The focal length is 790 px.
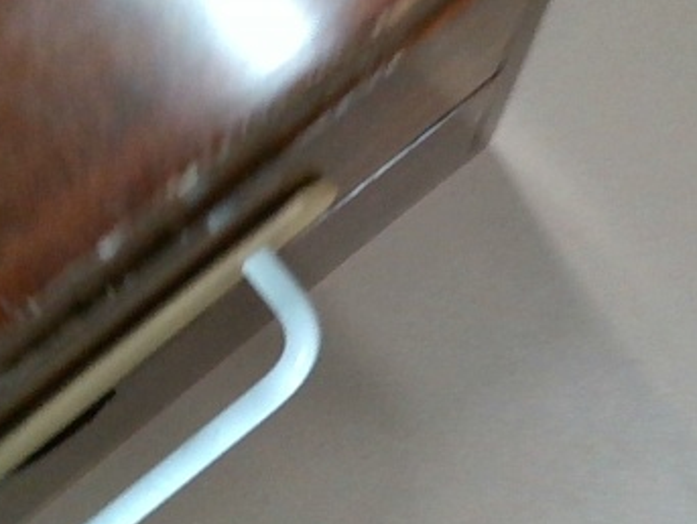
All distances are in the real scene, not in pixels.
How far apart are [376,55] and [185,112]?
0.113 ft

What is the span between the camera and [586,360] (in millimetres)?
328

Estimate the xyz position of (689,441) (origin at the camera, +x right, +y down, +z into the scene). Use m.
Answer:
(0.145, 0.076, 0.321)

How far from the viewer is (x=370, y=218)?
28.6cm

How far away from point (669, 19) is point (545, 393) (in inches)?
6.65

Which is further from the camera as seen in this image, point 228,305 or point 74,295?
point 228,305

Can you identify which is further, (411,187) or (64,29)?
(411,187)

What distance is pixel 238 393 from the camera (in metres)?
0.339

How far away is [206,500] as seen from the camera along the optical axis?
0.335 metres

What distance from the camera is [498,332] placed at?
332 mm

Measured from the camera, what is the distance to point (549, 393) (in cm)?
32.8

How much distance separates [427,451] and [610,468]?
0.078 m

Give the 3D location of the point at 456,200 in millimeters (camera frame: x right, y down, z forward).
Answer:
(47, -26, 339)

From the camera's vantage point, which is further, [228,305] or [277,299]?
[228,305]

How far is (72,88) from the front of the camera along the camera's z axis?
0.431 ft

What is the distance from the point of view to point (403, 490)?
1.077 feet

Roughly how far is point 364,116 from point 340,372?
186mm

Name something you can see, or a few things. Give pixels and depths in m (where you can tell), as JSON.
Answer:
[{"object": "white U-shaped handle", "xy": [179, 464]}, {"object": "drawer", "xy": [47, 423], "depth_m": 0.182}]
